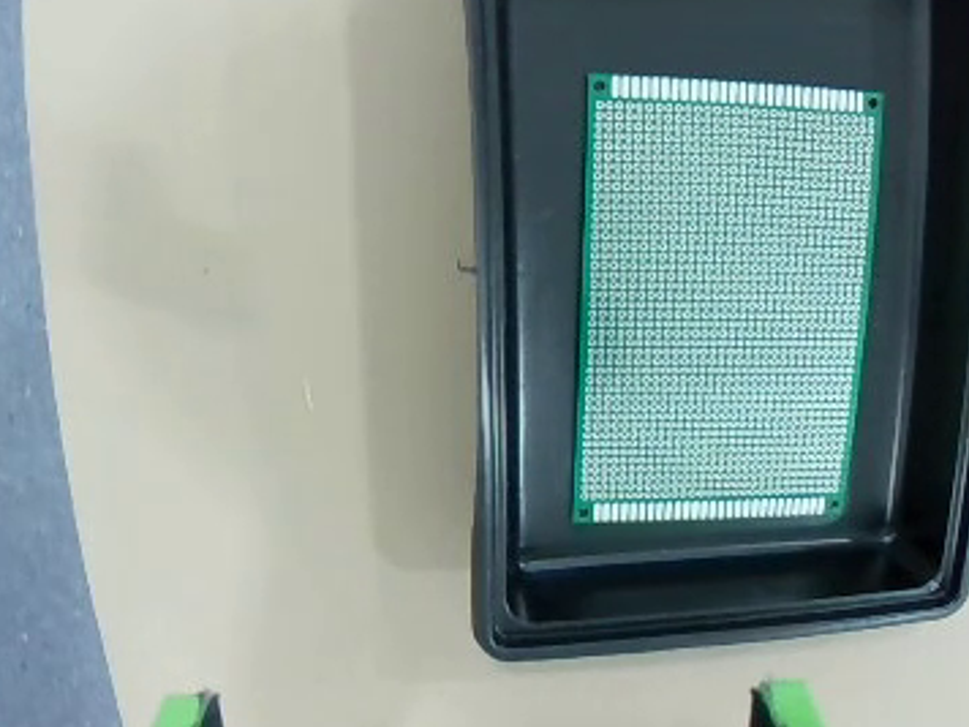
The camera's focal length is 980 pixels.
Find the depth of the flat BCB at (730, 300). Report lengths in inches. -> 9.9 inches
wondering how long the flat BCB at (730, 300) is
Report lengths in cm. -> 11.9 centimetres
